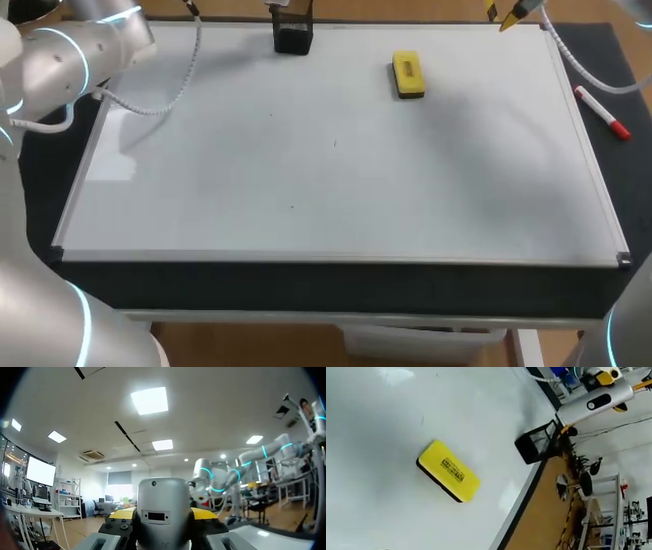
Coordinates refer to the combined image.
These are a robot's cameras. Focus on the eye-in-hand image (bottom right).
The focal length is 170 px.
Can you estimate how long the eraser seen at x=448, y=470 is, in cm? 11.3 centimeters
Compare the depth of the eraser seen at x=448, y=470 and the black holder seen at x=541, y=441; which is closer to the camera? The eraser
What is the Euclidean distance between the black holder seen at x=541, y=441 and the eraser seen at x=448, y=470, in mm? 235 millimeters
